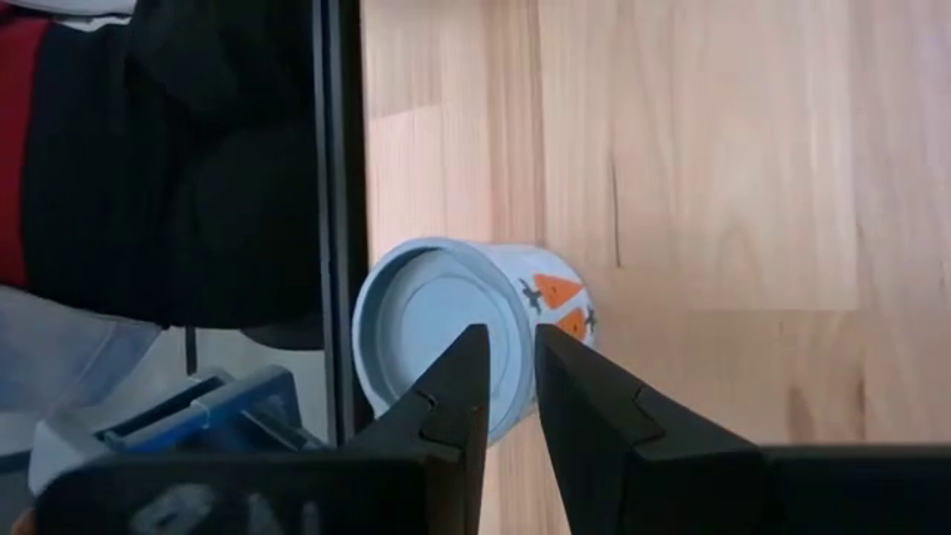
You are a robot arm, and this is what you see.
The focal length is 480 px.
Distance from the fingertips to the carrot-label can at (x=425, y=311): 0.05 m.
